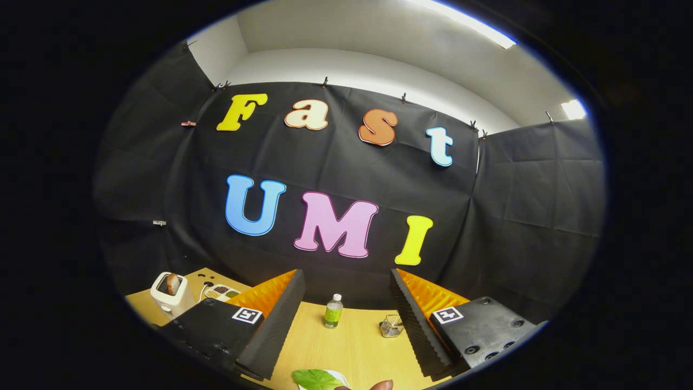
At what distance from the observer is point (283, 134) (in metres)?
0.817

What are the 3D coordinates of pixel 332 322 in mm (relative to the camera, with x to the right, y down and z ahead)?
(-75, 538, 536)

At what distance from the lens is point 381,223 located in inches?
32.92

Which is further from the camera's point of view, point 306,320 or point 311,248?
point 311,248

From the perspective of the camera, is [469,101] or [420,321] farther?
[469,101]

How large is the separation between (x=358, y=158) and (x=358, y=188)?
17.3 cm

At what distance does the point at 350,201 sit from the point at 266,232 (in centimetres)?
44.9

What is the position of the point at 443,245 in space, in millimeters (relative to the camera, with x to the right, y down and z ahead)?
(516, 280, 874)

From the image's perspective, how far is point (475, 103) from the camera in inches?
46.10

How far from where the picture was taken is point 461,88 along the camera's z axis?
118.2 cm

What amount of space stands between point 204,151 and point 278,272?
36.60 inches

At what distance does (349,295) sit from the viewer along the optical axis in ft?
2.626

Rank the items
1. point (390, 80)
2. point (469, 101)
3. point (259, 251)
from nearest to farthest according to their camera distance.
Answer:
point (259, 251) < point (390, 80) < point (469, 101)

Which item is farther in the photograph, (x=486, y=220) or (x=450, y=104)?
(x=450, y=104)

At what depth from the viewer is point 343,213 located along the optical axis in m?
0.823

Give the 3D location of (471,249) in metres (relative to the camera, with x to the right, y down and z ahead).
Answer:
(0.712, 0.323, 0.847)

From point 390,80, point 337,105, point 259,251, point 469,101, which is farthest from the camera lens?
point 469,101

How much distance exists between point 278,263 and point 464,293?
1.072m

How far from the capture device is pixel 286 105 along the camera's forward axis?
832mm

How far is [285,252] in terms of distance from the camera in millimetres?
788

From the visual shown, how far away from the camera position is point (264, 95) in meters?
0.821

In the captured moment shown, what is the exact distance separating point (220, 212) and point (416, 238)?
105.5 cm

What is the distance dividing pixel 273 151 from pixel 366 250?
731mm
